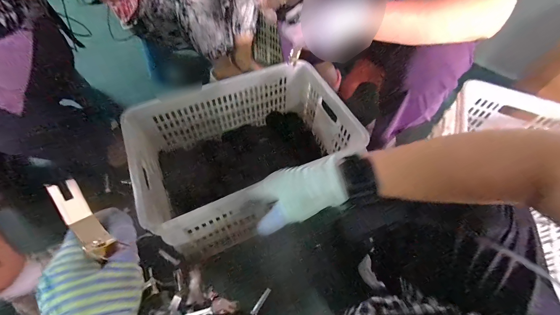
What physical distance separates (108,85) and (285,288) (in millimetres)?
1011

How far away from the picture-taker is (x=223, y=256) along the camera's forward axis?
679 millimetres

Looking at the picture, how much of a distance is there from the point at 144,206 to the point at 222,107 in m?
0.38

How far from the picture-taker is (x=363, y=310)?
327 mm

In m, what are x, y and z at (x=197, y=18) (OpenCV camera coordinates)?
(-0.237, -0.400, 0.744)

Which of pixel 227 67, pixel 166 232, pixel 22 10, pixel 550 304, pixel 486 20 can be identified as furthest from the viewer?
pixel 227 67

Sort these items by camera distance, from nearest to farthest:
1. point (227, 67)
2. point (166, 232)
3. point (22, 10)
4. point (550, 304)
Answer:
1. point (550, 304)
2. point (166, 232)
3. point (22, 10)
4. point (227, 67)

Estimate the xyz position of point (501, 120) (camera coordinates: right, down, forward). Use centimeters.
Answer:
(70.7, -11.9, 82.6)

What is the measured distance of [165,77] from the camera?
1.16 meters

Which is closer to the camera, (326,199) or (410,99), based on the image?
(326,199)

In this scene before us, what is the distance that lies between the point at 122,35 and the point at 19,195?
2.175 ft

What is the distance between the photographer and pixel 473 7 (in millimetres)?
562

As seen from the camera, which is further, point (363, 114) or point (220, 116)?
point (363, 114)

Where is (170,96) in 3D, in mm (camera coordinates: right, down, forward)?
(-510, -284, 1211)

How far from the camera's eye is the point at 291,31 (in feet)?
1.65

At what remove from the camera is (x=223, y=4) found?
0.94 m

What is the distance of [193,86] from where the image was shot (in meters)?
1.22

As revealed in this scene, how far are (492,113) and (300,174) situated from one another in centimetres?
85.1

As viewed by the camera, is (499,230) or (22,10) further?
(22,10)

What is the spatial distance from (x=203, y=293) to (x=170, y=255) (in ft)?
0.51

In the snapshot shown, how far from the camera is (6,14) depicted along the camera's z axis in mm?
606

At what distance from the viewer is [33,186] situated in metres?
0.69

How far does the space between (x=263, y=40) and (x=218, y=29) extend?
15.42 inches
